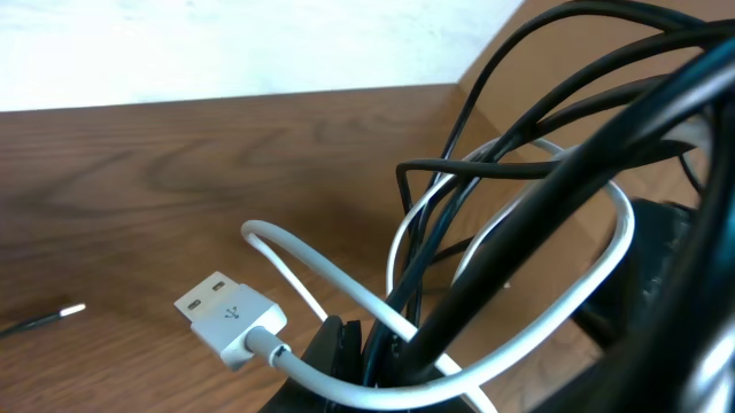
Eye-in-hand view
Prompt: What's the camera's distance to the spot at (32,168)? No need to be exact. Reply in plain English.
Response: I'd estimate 0.32 meters.

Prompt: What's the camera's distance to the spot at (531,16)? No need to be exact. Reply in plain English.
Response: I'd estimate 0.81 meters.

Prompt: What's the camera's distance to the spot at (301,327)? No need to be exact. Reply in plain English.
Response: I'd estimate 0.37 meters.

